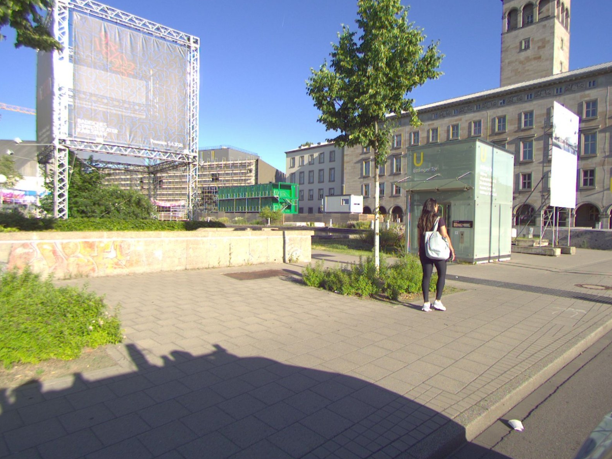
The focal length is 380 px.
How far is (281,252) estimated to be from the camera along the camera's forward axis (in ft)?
37.5

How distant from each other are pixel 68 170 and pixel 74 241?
365 inches

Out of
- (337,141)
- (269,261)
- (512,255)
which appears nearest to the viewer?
(337,141)

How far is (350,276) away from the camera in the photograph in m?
7.34

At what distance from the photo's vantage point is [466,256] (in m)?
13.5

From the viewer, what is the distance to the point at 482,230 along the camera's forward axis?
13.5 meters

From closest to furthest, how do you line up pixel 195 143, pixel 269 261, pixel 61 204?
pixel 269 261, pixel 61 204, pixel 195 143

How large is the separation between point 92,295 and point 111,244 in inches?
94.4

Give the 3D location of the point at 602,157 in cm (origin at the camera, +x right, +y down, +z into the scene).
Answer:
(3607, -845, 4657)

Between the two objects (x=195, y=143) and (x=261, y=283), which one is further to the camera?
(x=195, y=143)

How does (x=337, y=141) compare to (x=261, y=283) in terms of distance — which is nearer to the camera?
(x=261, y=283)

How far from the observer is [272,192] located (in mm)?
76413

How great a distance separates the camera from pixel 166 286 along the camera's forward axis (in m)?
7.19

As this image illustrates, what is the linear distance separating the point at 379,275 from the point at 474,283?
95.1 inches

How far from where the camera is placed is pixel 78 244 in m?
7.93

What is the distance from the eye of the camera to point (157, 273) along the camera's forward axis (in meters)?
8.54

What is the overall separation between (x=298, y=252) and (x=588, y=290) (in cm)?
729

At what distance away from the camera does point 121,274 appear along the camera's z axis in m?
8.35

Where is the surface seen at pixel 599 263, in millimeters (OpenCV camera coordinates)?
(10677, 1204, 13948)

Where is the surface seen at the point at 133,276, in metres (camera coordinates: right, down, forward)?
(-3.67, 0.96, 8.22)

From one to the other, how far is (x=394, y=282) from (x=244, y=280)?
10.1 ft

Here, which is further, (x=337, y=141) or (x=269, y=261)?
(x=269, y=261)

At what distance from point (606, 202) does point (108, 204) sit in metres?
54.2
